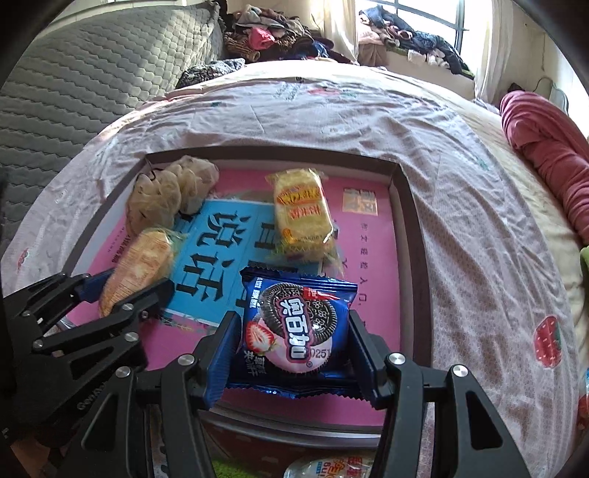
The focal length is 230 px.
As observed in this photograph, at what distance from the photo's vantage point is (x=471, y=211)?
0.639 feet

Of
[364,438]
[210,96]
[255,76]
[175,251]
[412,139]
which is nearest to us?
[364,438]

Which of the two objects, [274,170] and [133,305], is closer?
[133,305]

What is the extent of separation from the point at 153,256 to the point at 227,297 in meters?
0.063

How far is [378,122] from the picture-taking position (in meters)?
0.290

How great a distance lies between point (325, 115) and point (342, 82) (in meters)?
0.365

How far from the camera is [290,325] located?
10.1 centimetres

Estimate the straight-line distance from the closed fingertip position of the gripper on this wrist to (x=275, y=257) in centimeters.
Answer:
5.5

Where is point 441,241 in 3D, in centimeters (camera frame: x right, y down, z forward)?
(13.4, -1.4, 17.2)

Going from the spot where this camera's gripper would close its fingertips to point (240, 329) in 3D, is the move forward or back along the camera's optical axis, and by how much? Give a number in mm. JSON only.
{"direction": "back", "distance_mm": 21}

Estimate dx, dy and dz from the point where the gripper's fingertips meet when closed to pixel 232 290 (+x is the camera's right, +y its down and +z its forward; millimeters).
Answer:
(-44, -13, 25)

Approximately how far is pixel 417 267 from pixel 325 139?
20.5cm

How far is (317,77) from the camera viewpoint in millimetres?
560

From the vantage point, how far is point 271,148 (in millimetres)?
211

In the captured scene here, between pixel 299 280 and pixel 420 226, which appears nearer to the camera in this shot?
pixel 299 280

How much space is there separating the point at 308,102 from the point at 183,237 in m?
0.346

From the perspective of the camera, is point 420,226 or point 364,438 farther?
point 420,226

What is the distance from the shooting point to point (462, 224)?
185 millimetres

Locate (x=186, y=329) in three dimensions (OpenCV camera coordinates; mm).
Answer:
(-73, 50, 138)

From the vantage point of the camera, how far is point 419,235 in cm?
14.2

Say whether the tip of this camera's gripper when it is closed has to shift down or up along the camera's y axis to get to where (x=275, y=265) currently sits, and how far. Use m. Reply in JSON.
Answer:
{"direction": "up", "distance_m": 0.031}

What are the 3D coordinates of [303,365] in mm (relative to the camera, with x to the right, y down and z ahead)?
(5, 47, 90)

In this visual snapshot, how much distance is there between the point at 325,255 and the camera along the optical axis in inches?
6.14

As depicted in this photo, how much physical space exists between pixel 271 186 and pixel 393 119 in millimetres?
250

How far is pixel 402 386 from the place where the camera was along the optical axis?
0.058 m

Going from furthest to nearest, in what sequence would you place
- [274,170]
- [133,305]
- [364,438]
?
[274,170]
[133,305]
[364,438]

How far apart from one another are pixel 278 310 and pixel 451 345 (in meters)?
0.127
